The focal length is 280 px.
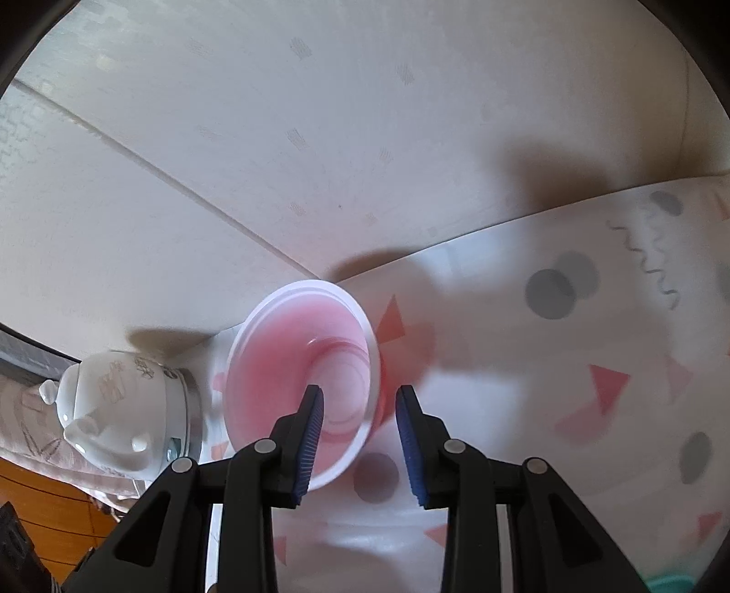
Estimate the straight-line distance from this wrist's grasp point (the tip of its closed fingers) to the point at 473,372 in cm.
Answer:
5.8

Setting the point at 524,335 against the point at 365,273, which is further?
the point at 365,273

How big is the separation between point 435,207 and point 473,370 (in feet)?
0.283

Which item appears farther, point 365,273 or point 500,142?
point 365,273

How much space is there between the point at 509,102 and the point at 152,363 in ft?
1.219

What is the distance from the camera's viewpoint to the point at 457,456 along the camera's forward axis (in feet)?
0.229

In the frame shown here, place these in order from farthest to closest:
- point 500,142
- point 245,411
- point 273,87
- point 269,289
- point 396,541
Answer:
point 269,289 > point 245,411 > point 396,541 > point 500,142 > point 273,87

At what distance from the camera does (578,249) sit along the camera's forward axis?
0.121 meters

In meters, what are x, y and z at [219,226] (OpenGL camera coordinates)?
(-0.078, 0.050, -0.139)

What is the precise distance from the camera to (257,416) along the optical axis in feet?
0.537

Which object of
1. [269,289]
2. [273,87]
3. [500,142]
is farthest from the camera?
[269,289]

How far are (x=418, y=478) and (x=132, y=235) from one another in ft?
0.659

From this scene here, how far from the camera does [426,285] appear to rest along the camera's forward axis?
0.163 m

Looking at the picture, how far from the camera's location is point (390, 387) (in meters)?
0.154

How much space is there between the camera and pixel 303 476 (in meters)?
0.072

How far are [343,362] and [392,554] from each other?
12.4 cm

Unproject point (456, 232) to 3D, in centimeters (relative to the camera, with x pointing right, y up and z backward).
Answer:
(5.8, 4.9, -15.4)

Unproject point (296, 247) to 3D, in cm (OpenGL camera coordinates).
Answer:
(-3.7, 4.0, -16.0)

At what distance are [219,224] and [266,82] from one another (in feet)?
0.285

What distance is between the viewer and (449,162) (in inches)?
4.26

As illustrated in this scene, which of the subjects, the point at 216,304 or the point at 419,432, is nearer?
the point at 419,432

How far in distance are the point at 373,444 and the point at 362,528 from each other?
0.054 m

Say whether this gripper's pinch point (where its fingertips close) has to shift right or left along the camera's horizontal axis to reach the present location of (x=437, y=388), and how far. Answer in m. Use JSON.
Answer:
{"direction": "right", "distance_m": 0.040}

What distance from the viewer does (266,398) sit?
171 mm

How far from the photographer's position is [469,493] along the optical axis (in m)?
0.055

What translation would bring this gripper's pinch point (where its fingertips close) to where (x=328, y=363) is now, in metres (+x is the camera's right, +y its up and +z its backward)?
(-0.021, 0.004, -0.053)

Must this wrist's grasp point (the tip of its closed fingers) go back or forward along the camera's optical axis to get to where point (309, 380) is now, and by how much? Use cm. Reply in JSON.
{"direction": "forward", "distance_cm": 5.8}
